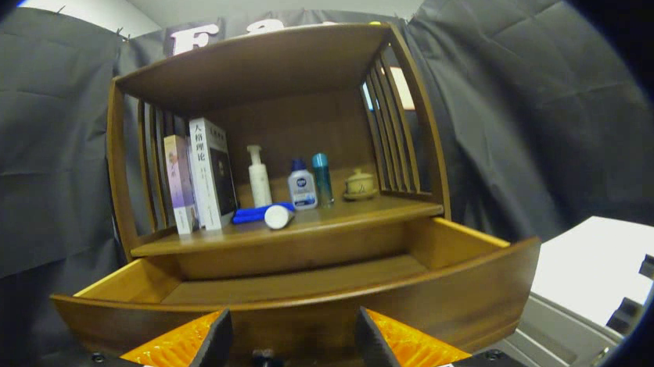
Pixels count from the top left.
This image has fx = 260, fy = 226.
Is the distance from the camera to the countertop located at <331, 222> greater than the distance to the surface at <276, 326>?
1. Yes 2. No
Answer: 1
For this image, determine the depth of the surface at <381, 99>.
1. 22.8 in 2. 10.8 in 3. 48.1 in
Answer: 1
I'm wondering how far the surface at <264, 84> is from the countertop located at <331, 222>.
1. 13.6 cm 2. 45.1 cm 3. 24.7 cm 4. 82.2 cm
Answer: 2
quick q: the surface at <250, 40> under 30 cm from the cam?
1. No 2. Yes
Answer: 1
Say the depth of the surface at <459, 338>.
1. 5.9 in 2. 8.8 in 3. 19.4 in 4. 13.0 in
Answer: 1
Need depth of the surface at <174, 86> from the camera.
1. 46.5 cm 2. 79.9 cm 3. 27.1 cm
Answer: 1
